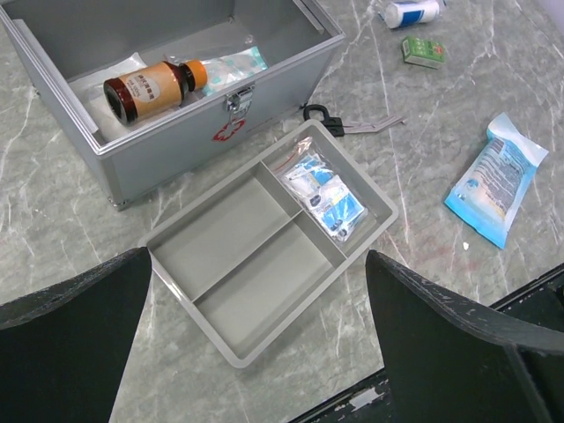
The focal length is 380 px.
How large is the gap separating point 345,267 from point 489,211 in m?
0.233

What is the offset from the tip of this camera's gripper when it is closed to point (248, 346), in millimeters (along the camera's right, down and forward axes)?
(-22, 108, 204)

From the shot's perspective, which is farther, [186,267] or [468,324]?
[186,267]

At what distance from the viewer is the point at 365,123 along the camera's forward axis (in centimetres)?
48.4

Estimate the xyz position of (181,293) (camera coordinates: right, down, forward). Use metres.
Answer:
(-0.086, 0.071, 0.324)

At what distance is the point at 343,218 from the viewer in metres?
0.417

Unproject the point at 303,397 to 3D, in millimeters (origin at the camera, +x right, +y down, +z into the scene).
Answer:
(20, 175, 355)

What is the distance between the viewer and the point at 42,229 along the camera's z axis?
34.1 centimetres

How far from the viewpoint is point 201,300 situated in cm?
35.7

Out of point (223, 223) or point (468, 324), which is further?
point (223, 223)

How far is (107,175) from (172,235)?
0.317ft

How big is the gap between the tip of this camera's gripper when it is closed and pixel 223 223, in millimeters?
246

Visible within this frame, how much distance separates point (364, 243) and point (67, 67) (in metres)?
0.352

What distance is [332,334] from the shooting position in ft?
1.258

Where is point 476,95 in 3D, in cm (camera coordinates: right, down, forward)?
(28.5, -17.0, 56.4)

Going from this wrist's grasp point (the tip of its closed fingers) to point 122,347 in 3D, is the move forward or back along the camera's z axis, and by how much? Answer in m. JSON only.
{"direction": "back", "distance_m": 0.028}

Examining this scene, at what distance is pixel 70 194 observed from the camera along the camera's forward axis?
1.176ft

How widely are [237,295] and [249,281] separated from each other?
0.019 meters

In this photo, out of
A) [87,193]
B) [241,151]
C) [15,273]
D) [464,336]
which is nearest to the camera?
[464,336]

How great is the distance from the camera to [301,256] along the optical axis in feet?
1.315

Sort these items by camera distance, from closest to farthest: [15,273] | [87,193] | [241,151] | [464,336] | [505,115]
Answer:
[464,336], [15,273], [87,193], [241,151], [505,115]

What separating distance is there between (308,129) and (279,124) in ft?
0.139

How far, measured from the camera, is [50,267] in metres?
0.332

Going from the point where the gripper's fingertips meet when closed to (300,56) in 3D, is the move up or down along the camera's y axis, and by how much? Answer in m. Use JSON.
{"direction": "up", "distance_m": 0.157}

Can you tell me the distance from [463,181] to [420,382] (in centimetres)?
44.2

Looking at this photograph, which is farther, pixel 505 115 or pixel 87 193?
pixel 505 115

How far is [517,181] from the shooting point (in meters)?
0.511
